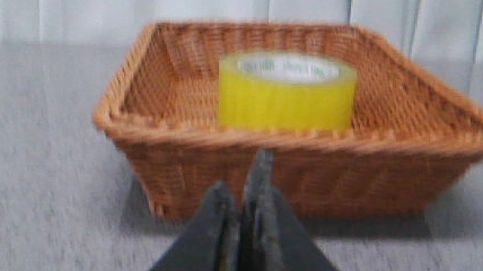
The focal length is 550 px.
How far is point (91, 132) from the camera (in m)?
0.465
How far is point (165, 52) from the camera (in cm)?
58.2
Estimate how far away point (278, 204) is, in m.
0.106
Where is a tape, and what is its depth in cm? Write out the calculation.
Pixel: (271, 90)
Edge pixels: (219, 90), (353, 90)
Size in the image = 353 − 219 = 134 px
True size ≈ 10.2 cm
Distance = focal length × true size ÷ size in the image = 550 × 10.2 ÷ 134 = 41.9 cm
